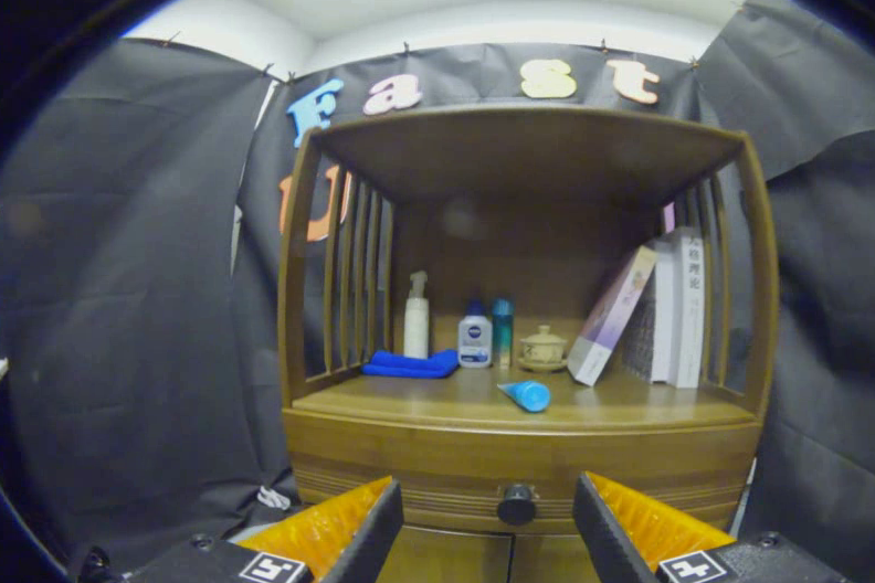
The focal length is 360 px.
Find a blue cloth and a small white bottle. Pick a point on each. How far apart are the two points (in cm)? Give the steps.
Blue cloth: pixel (389, 366), depth ≈ 53.9 cm
Small white bottle: pixel (414, 324), depth ≈ 62.9 cm
Difference in the image plane ≈ 8.3 cm
Depth difference = 62.9 − 53.9 = 9.0 cm
Distance = √(difference in the image plane² + depth difference²) = √(8.3² + 9.0²) = 12.2 cm
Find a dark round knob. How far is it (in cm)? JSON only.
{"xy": [517, 506], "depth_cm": 28.3}
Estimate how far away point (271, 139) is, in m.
0.91
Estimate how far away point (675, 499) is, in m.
0.31
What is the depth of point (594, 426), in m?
0.32
